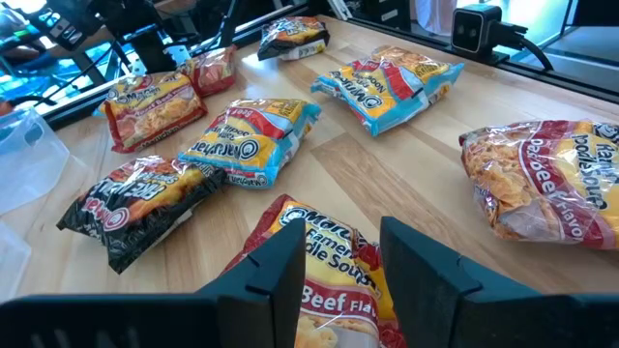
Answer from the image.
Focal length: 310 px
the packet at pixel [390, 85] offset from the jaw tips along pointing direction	0.243 m.
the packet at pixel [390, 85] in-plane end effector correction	Right: 0.070 m, up: 0.034 m.
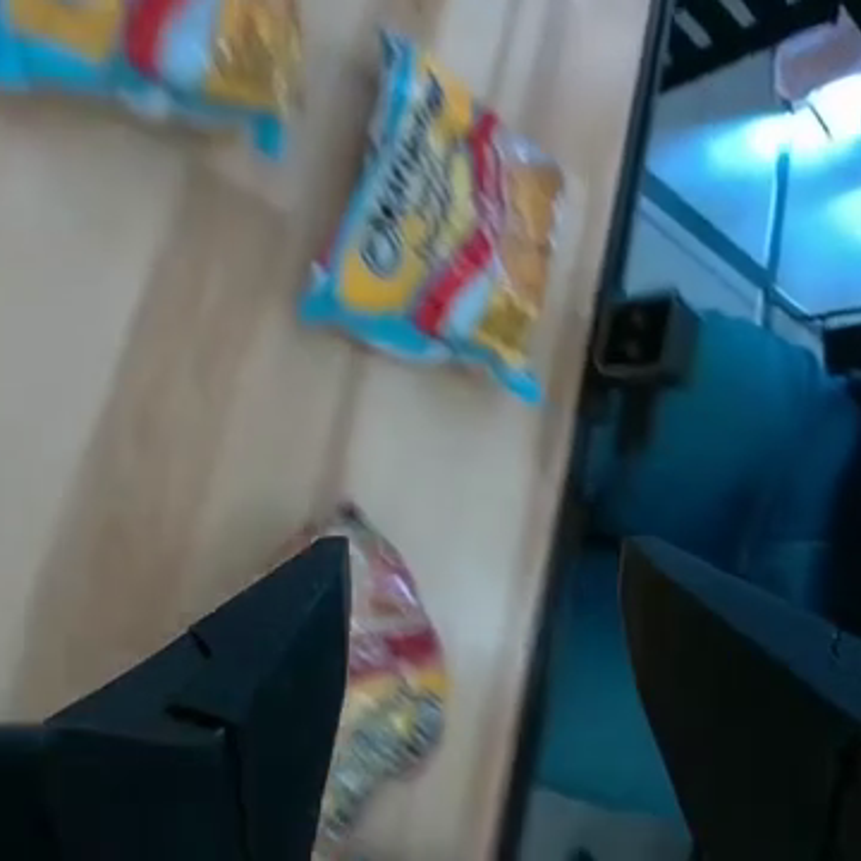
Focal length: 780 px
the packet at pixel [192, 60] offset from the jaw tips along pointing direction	0.187 m.
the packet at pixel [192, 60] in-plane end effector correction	Left: 0.084 m, up: 0.086 m.
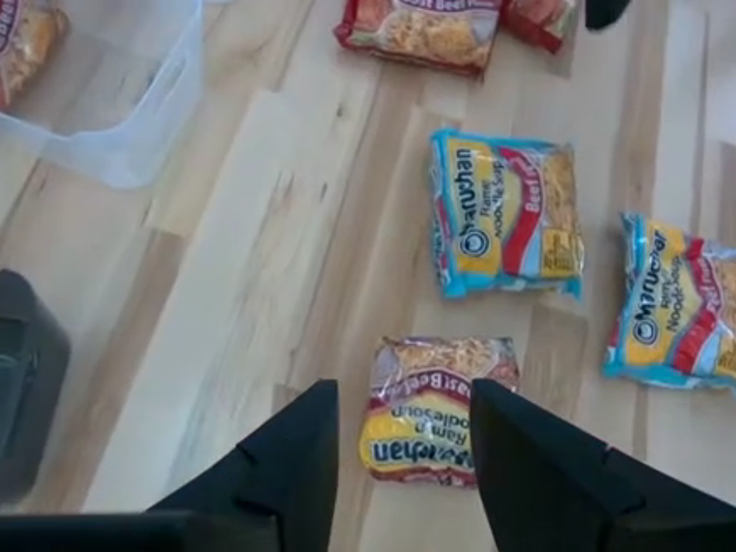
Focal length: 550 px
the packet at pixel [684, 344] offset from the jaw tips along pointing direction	0.274 m.
